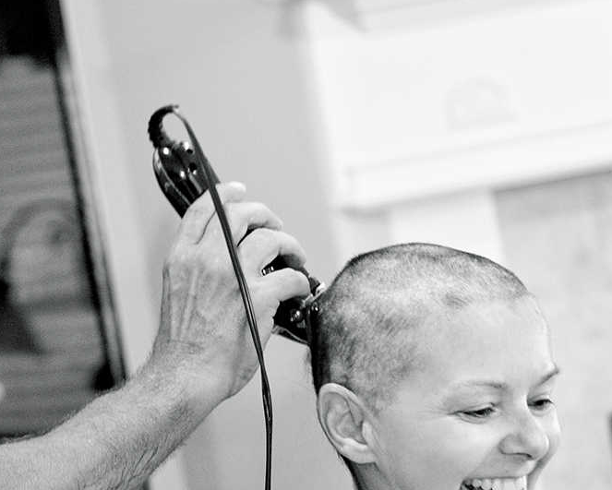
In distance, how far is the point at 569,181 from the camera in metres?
3.02

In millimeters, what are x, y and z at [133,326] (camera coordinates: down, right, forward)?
(149, -317, 3158)

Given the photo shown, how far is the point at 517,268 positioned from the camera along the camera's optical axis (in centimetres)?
299

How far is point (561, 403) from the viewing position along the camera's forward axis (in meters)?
2.99

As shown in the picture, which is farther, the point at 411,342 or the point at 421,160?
the point at 421,160

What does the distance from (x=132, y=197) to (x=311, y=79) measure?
1.65 feet

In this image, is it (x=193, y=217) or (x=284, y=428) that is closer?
(x=193, y=217)

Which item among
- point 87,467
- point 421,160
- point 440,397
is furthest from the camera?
point 421,160

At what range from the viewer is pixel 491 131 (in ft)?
9.51

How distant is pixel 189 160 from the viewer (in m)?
1.34

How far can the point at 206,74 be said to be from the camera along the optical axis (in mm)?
2984

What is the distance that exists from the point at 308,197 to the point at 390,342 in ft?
4.92

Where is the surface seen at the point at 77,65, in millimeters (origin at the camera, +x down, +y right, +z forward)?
(-324, -414, 3125)

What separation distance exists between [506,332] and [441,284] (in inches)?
2.6

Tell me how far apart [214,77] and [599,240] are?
72 centimetres

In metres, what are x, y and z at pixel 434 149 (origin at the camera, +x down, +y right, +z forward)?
(-0.16, 0.21, 2.87)

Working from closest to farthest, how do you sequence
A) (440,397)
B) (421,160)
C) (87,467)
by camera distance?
1. (87,467)
2. (440,397)
3. (421,160)

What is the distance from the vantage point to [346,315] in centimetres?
142

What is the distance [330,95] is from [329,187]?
151 millimetres

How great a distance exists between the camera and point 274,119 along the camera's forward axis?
2920 mm

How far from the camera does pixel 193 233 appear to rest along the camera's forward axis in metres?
1.26

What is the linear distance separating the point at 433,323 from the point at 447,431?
0.29 feet
